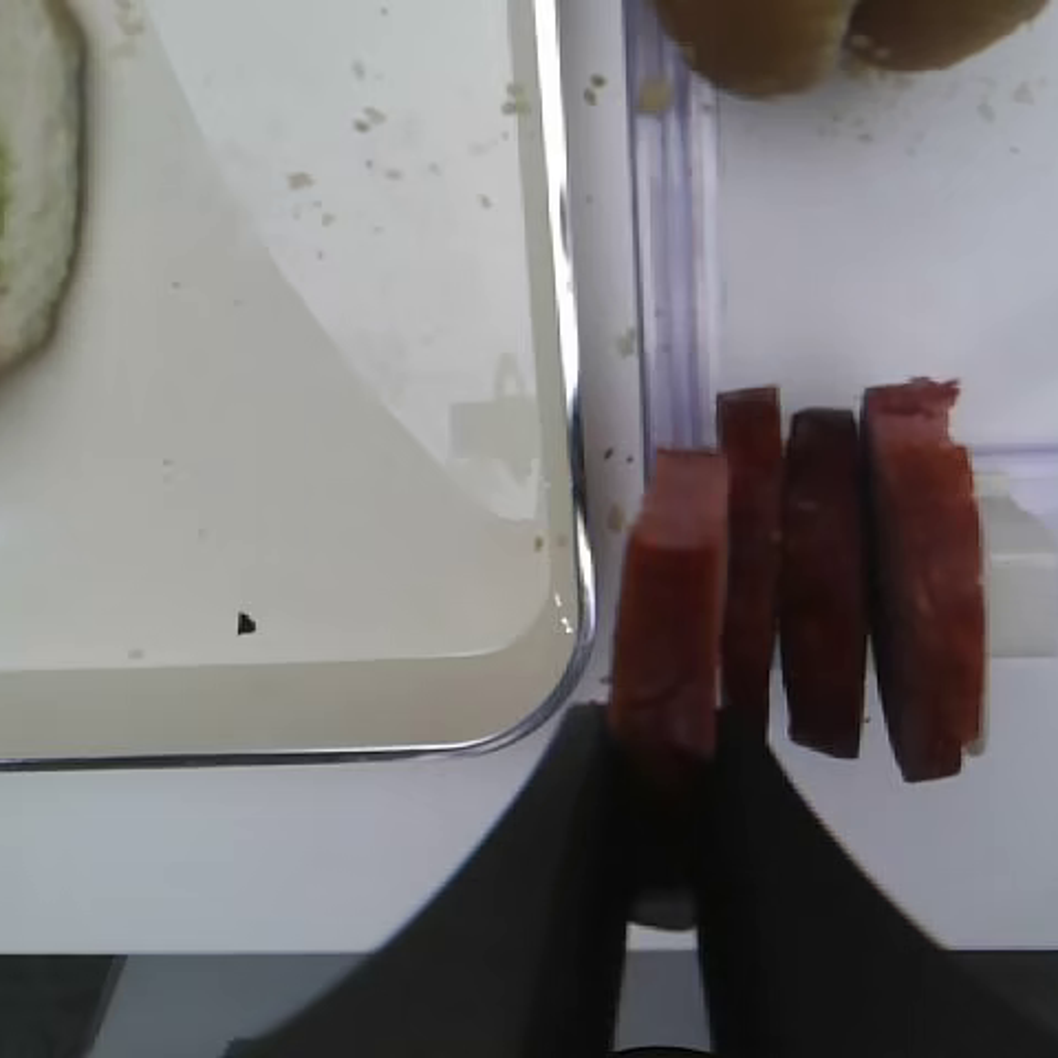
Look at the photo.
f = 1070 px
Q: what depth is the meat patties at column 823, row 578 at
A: approximately 6.3 inches
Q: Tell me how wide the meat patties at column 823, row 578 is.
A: approximately 0.5 inches
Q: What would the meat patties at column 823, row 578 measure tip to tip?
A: approximately 2.2 inches
